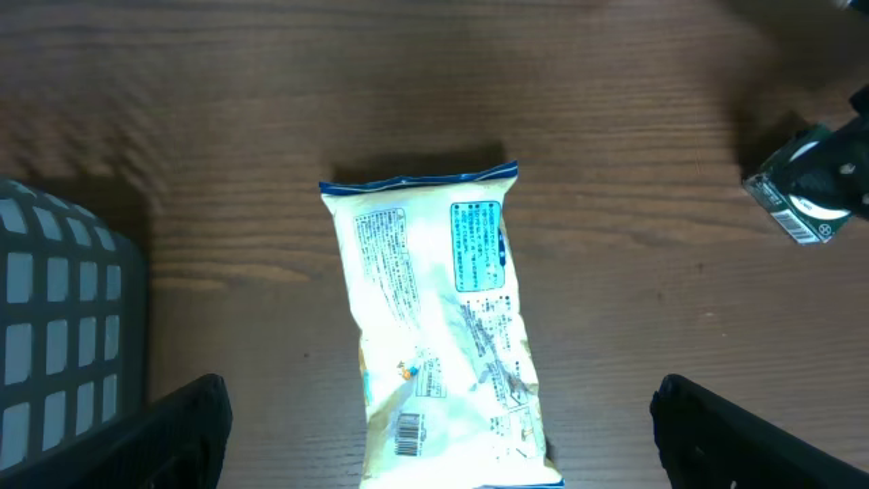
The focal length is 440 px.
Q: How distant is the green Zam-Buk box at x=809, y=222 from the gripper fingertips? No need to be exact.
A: 33cm
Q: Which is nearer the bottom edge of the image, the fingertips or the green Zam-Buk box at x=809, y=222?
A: the fingertips
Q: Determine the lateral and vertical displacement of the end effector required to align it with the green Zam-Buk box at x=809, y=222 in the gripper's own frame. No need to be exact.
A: right by 26cm, down by 5cm
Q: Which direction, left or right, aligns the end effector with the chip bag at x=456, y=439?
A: right
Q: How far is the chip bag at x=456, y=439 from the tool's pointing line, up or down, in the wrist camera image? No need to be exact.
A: down by 15cm
